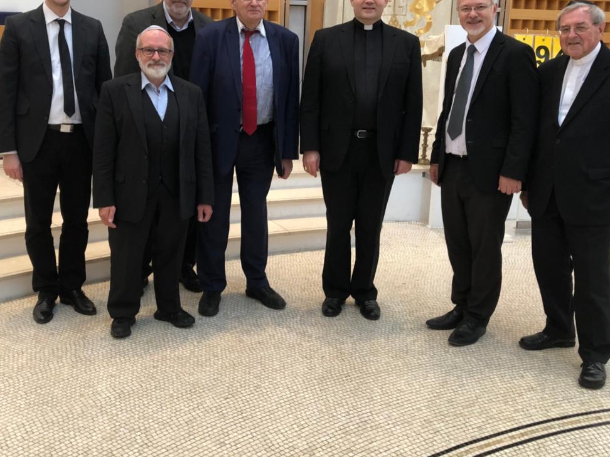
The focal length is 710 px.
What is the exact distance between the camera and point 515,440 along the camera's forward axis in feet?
7.79

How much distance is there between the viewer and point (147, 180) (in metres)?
2.86

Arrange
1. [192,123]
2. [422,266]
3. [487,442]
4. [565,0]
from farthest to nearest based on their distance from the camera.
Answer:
[565,0] > [422,266] > [192,123] > [487,442]

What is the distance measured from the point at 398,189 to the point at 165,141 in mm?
2364

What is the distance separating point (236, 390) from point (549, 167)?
1.45 meters

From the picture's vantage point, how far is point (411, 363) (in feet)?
9.46

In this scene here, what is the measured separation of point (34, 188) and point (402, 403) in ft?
5.73

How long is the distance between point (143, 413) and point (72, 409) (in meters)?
0.25

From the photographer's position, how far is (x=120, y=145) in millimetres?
2840

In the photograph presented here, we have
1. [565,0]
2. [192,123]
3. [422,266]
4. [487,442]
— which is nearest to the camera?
[487,442]

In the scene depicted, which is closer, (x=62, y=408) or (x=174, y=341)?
(x=62, y=408)

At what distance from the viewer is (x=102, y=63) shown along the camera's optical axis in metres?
3.04

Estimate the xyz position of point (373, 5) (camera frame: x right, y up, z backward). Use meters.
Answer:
(0.28, 0.93, -2.93)

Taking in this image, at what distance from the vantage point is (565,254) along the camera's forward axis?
114 inches

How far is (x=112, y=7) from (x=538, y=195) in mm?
4623

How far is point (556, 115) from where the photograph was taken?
2.69 meters

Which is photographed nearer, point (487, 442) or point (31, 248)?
point (487, 442)

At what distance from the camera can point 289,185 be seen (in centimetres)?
490

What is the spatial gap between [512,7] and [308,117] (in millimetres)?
4330

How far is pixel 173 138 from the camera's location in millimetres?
2887

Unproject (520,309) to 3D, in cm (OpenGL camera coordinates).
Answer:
(105, -40, -350)

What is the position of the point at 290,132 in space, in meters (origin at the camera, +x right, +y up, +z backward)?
(-0.07, 0.44, -3.21)

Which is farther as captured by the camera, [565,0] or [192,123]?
[565,0]
